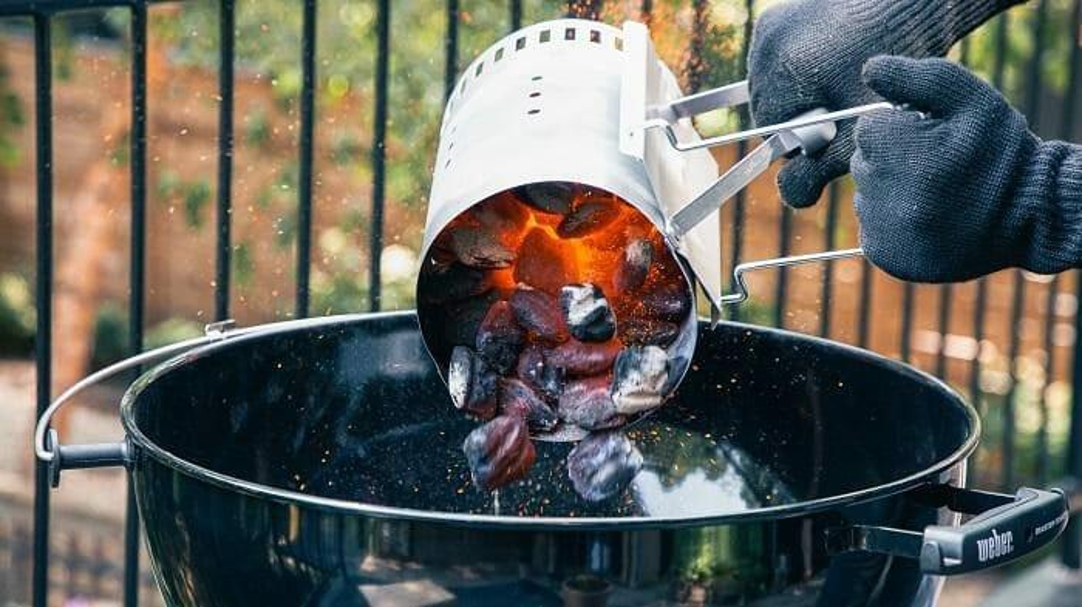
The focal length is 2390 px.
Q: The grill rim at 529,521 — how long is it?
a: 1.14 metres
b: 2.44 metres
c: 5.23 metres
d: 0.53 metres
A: d
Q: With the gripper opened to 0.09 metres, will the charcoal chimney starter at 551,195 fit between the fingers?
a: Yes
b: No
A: b
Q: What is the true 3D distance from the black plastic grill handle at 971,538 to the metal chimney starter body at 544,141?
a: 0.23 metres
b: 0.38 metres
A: b
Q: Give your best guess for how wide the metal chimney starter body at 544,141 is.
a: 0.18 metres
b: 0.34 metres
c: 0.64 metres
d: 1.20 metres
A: a
